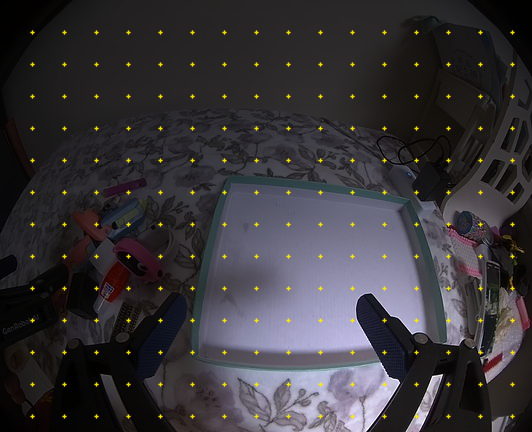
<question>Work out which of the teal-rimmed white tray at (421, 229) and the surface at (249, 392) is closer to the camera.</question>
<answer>The surface at (249, 392)</answer>
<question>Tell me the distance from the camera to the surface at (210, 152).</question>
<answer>353 millimetres</answer>
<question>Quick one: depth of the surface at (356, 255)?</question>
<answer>249 millimetres</answer>
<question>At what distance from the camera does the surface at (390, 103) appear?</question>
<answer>428 millimetres</answer>
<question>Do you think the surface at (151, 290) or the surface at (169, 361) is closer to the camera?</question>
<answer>The surface at (169, 361)</answer>
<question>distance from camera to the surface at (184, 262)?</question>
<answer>234 millimetres</answer>
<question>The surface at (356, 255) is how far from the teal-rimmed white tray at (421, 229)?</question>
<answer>123 millimetres</answer>
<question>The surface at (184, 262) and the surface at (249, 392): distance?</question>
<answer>165 millimetres</answer>
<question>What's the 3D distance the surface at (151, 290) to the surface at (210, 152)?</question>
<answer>267 millimetres</answer>
